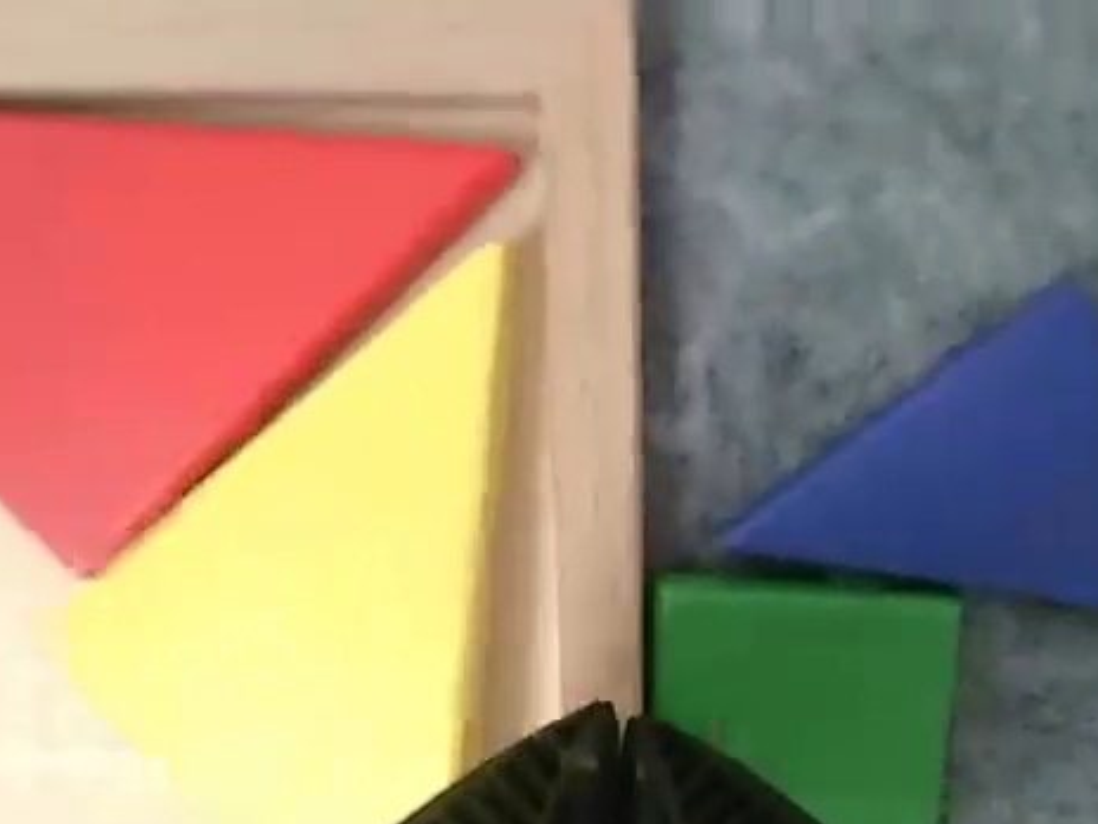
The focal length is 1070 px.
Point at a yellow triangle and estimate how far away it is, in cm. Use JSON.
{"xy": [278, 645], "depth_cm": 13.0}
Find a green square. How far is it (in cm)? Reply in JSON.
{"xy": [819, 685], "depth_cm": 12.5}
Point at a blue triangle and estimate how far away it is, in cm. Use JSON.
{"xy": [1030, 472], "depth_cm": 11.8}
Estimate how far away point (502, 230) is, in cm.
12.2
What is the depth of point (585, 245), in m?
0.115
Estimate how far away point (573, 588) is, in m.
0.123
